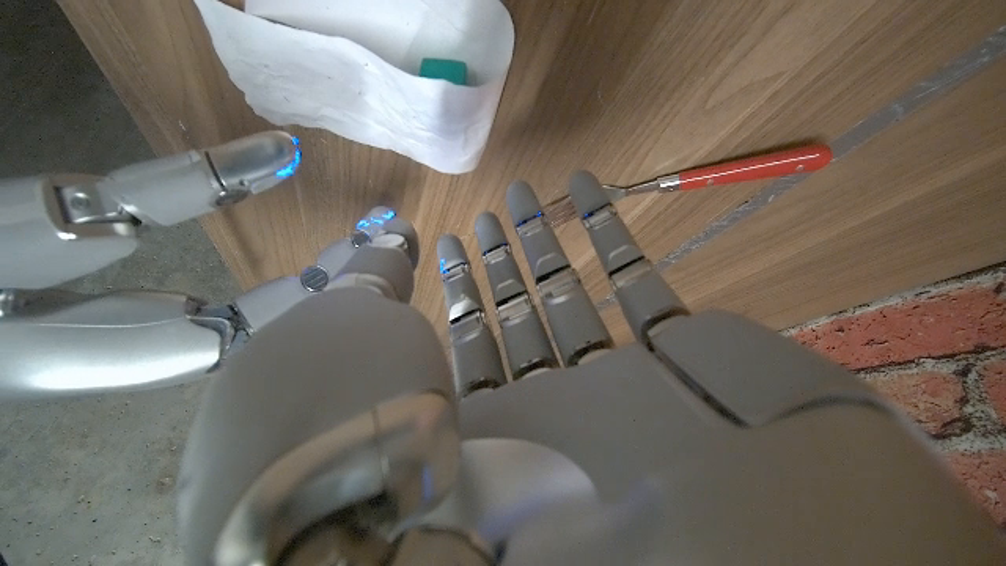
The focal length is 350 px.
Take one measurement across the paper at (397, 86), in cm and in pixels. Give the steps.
Real span ≈ 16.6 cm
Edge pixels: (236, 86), (502, 86)
Span in pixels = 502 − 236 = 266 px
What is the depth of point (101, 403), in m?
0.646
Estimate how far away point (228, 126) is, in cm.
25.5
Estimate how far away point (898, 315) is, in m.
0.386
